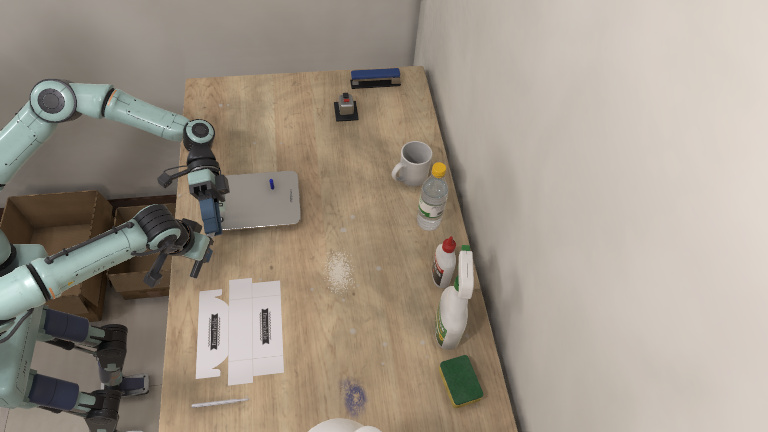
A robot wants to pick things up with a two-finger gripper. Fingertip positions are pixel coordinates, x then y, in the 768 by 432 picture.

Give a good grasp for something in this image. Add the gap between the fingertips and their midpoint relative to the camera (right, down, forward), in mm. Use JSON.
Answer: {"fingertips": [[443, 398], [483, 388]], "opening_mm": 89, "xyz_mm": [167, 373, 1218]}

